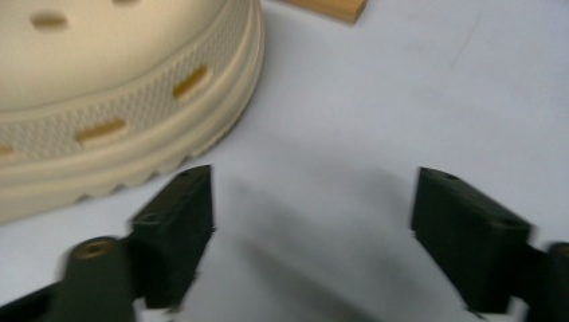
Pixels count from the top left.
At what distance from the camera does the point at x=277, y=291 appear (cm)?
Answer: Its depth is about 12.6 cm.
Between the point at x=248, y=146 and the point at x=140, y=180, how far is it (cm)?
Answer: Just about 5.7 cm.
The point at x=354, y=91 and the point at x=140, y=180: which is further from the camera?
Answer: Probably the point at x=354, y=91.
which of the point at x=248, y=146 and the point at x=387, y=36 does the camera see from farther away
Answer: I think the point at x=387, y=36.
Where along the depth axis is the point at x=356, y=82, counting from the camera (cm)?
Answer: Approximately 17.3 cm.
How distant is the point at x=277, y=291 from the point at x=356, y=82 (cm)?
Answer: ~12.2 cm
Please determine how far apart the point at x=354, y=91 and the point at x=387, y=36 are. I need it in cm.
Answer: The distance is about 5.0 cm.
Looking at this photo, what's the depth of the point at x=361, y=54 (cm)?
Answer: It's 18.2 cm away.
